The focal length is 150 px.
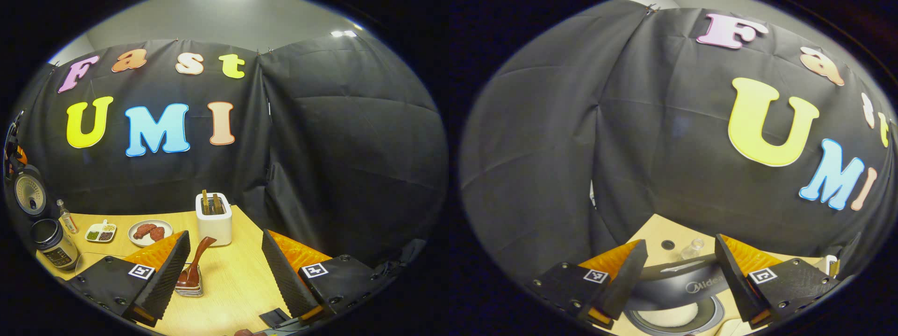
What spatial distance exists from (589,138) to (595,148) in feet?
0.223

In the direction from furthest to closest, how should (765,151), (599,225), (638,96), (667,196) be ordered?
(599,225), (667,196), (638,96), (765,151)

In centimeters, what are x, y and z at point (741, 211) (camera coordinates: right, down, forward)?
(29.0, 21.3, 56.2)

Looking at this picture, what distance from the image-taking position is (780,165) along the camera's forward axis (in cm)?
43.9

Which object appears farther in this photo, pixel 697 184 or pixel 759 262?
pixel 697 184

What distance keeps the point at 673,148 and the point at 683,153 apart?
45mm

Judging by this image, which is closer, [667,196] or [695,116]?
[695,116]

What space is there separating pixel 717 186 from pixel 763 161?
0.204m

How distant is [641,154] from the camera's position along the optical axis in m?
0.621

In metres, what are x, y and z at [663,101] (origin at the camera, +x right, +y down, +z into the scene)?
(-0.040, -0.281, 0.509)

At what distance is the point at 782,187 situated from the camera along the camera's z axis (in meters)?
0.473

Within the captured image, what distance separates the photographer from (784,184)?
0.466 m

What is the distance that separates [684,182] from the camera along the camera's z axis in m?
0.599

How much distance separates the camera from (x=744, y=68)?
0.370 metres

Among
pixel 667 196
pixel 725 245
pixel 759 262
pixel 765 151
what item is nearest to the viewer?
pixel 759 262

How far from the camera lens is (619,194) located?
73.0 centimetres

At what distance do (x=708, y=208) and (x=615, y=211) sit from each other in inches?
20.71

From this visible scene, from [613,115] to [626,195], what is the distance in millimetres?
441

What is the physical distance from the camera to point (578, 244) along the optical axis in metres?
0.650

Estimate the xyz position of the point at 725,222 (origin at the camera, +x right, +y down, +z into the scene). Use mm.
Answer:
(235, 276, 603)

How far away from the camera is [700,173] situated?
565mm

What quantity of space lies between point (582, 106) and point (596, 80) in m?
0.147

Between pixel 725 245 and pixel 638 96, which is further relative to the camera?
pixel 638 96
